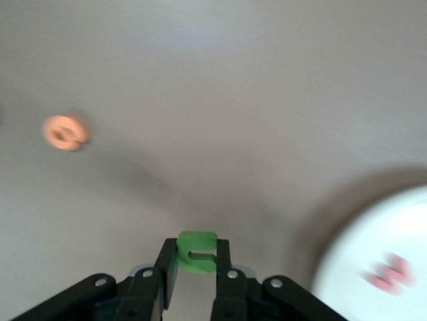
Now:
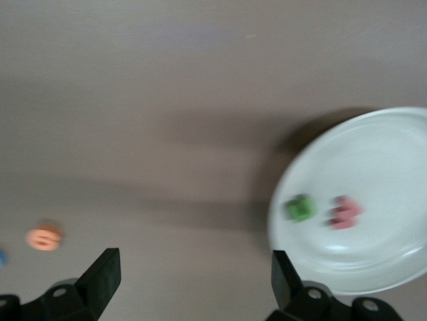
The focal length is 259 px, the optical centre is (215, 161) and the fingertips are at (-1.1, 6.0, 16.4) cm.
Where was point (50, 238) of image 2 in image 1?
[73, 136]
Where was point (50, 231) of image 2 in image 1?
[78, 126]
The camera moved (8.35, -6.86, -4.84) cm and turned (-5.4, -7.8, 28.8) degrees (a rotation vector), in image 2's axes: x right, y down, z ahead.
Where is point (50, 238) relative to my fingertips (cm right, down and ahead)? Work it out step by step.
Match in image 1: (73, 136)
Lens distortion: small
Corrected for the turn = (73, 136) rotated by (5.4, 7.8, -28.8) degrees = (114, 174)
Shift in x = 114 - 50 = 64 px
Pixels from centre = 114 - 215 = -101 px
Depth = (focal length * move right - pixels from centre * move ahead) / shift = (259 * 8.35 - (-101) * (-4.84)) / 64 = (2162.65 - 488.84) / 64 = 1673.81 / 64 = 26.2 cm
Right of the camera ~ -16.9 cm
Down from the camera ~ 7.9 cm
From the fingertips = (right, down, depth) - fingertips = (-16.9, 7.9, 26.2) - (-1.1, 6.0, 16.4) = (-15.8, 1.9, 9.8) cm
Between the fingers? no
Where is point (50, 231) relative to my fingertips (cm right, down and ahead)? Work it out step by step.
Match in image 1: (78, 126)
Lens distortion: small
Corrected for the turn = (78, 126) rotated by (5.4, 7.8, -28.8) degrees = (113, 163)
Shift in y = 163 - 231 = -68 px
Pixels from centre = 163 - 161 = 2 px
Depth = (focal length * move down - pixels from centre * move ahead) / shift = (259 * (-6.86) - 2 * (-4.84)) / (-68) = (-1776.74 - (-9.68)) / (-68) = -1767.06 / (-68) = 26.0 cm
Right of the camera ~ -16.7 cm
Down from the camera ~ 7.1 cm
From the fingertips = (right, down, depth) - fingertips = (-16.7, 7.1, 26.0) - (-1.1, 6.0, 16.4) = (-15.6, 1.1, 9.6) cm
Between the fingers? no
